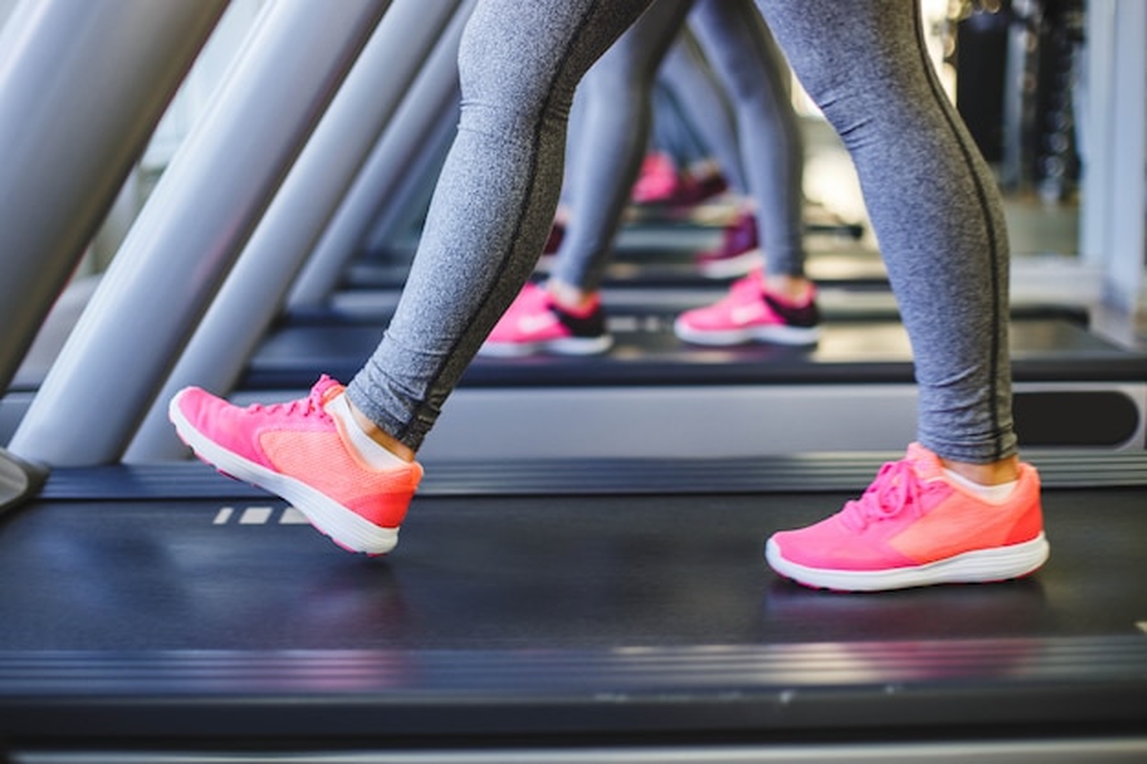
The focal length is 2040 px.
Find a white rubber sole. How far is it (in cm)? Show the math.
Location: (922, 574)
Opposite edges: (775, 570), (1043, 563)
Span in pixels = sqrt((1043 - 775)**2 + (570 - 563)**2) = 268 px
Physical span ~ 25.4 cm
Depth = focal length * physical span / span in pixels = 2040 * 25.4 / 268 = 193.3 cm
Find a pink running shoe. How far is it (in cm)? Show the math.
Location: (917, 532)
Opposite edges: (766, 554), (1041, 517)
Span in pixels = sqrt((1041 - 766)**2 + (554 - 517)**2) = 277 px
Physical span ~ 26.1 cm
Depth = focal length * physical span / span in pixels = 2040 * 26.1 / 277 = 192.2 cm
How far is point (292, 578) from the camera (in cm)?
200.8
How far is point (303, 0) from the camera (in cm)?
249.2
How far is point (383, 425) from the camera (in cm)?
192.0
